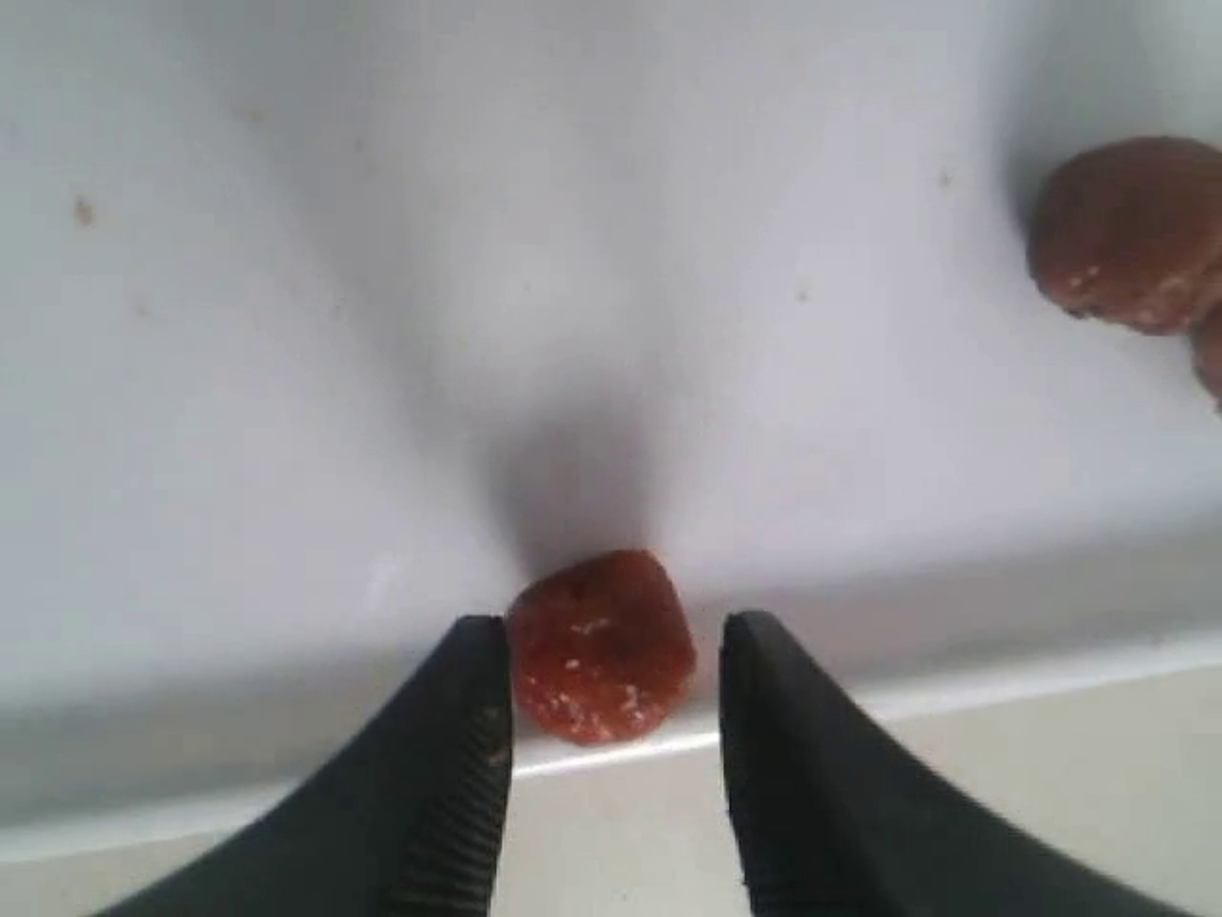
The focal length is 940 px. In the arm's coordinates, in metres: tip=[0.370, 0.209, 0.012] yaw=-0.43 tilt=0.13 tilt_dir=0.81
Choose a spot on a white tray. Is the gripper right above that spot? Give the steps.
White tray: pixel (409, 306)
Where the gripper would land: (616, 664)
Error right in the image ≈ -0.029 m
Error up in the image ≈ 0.046 m
Image right, in the arm's axes = (cos(yaw), sin(yaw)) = (cos(-0.43), sin(-0.43)) = (0.909, -0.417)
Image up, in the arm's axes = (-sin(yaw), cos(yaw)) = (0.417, 0.909)
Move = error right · image right + error up · image up = -0.029 · (0.909, -0.417) + 0.046 · (0.417, 0.909) = (-0.007, 0.054) m
Goal = tip + move = (0.370, 0.209) + (-0.007, 0.054) = (0.363, 0.263) m
Length of the move = √((-0.007)² + 0.054²) = 0.054 m
Lined up (within 0.02 m)? 0.054 ≥ 0.02, so no
